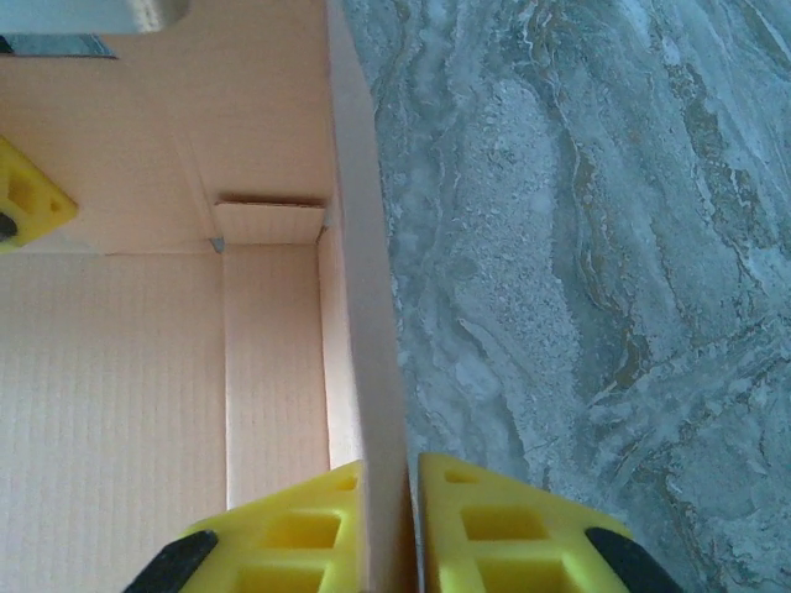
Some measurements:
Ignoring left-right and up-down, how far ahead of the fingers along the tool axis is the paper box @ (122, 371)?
roughly 7.5 cm

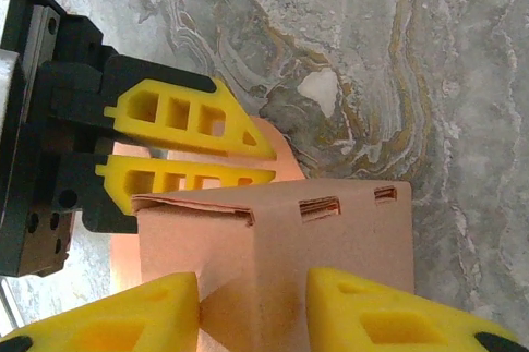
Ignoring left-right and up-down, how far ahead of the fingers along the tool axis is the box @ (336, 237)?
roughly 2.0 cm

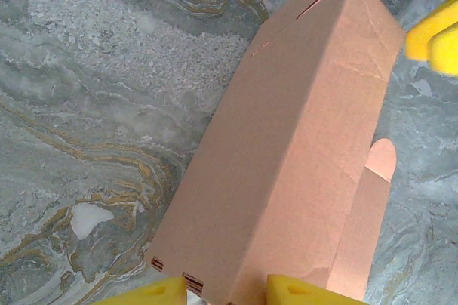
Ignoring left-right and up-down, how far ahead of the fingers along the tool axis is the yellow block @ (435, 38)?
roughly 7.8 cm

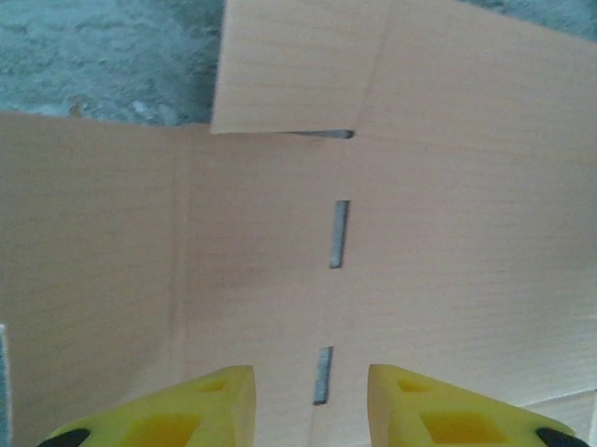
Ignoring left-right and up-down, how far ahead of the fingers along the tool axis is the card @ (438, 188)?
roughly 5.9 cm

